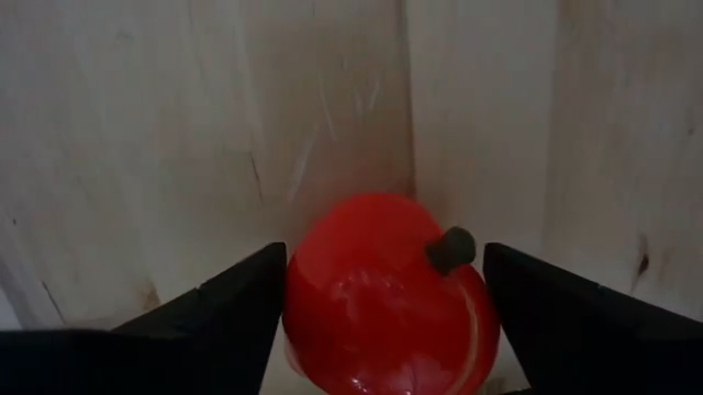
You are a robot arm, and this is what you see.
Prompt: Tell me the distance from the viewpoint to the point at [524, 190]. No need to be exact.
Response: 5 inches

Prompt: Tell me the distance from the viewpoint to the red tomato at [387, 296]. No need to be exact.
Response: 3 inches

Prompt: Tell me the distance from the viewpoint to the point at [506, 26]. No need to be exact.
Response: 4 inches

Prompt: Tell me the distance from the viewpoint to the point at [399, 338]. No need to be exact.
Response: 3 inches

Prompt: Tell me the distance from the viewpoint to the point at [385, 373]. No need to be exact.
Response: 3 inches

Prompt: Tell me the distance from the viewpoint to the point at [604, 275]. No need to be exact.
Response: 6 inches

